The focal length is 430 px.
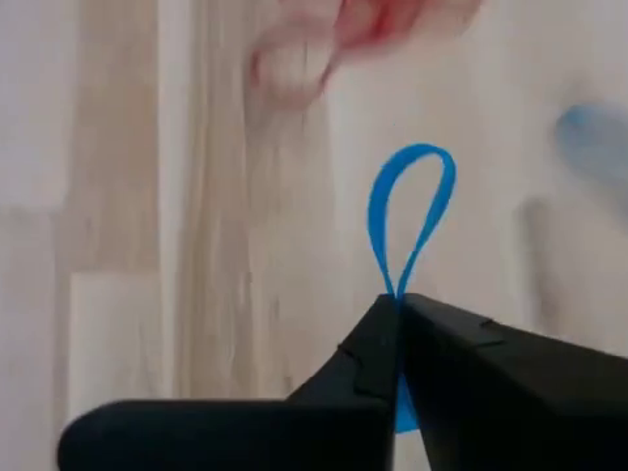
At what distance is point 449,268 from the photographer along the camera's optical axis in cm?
19.9

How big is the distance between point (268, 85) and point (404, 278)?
0.399 feet

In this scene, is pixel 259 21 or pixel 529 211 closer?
pixel 529 211

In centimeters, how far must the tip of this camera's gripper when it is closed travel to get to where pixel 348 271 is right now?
9.7

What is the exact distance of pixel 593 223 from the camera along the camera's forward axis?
0.196 metres

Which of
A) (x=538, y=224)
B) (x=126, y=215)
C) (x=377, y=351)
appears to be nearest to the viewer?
(x=377, y=351)

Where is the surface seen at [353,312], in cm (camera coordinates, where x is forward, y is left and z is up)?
(20.1, -1.9, -3.6)

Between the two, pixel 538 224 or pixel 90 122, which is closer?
pixel 538 224

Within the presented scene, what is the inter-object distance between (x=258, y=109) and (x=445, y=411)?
0.620 feet

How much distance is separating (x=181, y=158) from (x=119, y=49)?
7.2cm

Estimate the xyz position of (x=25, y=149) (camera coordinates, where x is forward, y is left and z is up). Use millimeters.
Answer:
(231, 147, 44)

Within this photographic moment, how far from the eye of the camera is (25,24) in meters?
0.245

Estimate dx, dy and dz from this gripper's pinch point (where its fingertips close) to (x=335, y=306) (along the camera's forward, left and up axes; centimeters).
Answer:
(9.5, 1.1, -1.5)

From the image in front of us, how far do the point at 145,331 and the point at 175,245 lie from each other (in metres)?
0.043

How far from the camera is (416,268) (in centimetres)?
20.1

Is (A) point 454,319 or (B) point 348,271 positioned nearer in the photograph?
(A) point 454,319

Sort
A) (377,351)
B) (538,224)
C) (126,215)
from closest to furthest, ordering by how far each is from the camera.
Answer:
(377,351), (538,224), (126,215)

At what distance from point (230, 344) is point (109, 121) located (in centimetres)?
13.2

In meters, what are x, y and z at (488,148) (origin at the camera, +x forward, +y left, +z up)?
(0.208, -0.089, 0.044)

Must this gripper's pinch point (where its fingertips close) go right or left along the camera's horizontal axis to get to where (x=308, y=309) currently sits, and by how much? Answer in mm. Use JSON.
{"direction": "left", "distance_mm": 24}

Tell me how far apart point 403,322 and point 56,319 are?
190mm

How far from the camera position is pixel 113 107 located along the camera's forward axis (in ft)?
0.758

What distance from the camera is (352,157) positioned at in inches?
8.43

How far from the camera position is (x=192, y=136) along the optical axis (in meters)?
0.224

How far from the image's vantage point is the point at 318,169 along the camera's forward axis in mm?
215

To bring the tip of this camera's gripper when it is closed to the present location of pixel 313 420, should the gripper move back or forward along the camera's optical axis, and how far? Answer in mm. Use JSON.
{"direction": "back", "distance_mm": 73}

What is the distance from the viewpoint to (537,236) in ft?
0.649
